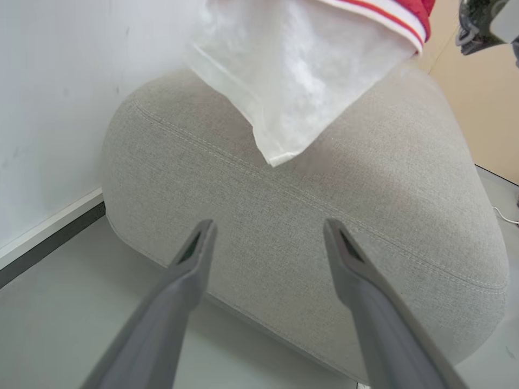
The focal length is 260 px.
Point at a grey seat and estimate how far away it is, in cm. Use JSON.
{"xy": [381, 176], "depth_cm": 30.4}
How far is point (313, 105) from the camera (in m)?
0.18
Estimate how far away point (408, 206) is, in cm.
28.9
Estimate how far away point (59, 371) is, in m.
0.37
